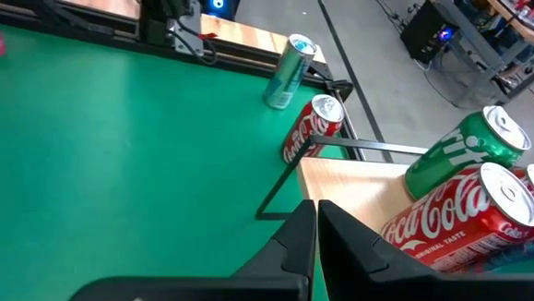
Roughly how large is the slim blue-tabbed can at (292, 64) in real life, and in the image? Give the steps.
Real size ≈ 13.9 cm
Endpoints: (271, 107), (306, 37)
Size in the image = √((306 - 271)² + (107 - 37)²) = 78 px
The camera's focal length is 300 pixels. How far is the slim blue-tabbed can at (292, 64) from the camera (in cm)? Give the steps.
Distance from the camera = focal length × real size / size in the image = 300 × 13.9 / 78 = 53.5 cm
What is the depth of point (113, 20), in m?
0.522
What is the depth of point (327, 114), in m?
0.433
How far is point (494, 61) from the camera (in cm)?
267.5
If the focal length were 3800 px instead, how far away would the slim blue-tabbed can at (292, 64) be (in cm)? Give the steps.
Distance from the camera = focal length × real size / size in the image = 3800 × 13.9 / 78 = 677.2 cm
